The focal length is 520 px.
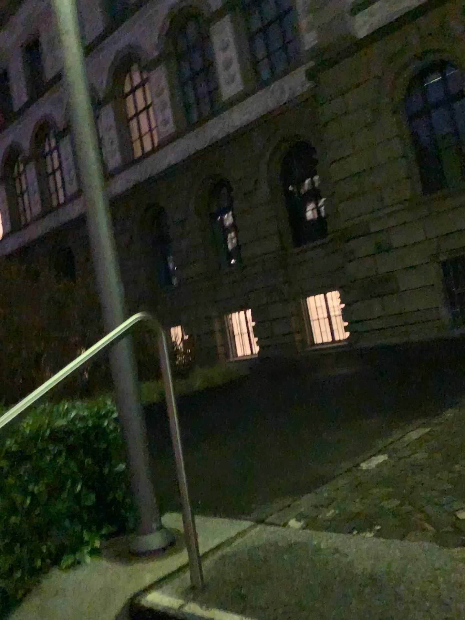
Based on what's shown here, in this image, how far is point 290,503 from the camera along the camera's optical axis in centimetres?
253

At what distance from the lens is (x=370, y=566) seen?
1.75 m

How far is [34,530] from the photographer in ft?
7.37

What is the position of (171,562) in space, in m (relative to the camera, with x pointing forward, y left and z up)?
(2.09, 0.24, -1.05)

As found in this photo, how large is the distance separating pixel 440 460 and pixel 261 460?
1278 millimetres

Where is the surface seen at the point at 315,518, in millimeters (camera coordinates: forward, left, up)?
(2270, -367, -946)

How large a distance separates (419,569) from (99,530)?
58.7 inches

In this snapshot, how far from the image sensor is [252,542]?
2.14 m

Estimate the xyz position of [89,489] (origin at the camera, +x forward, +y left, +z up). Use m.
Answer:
(2.48, 0.68, -0.89)

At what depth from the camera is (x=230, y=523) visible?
2414mm

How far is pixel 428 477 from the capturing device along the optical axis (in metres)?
2.49

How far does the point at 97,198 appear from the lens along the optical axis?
91.3 inches

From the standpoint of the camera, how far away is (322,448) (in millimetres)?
3557

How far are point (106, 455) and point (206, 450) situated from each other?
185 cm

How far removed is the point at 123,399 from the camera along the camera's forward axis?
2.30m

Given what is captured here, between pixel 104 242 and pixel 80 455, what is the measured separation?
1041 millimetres
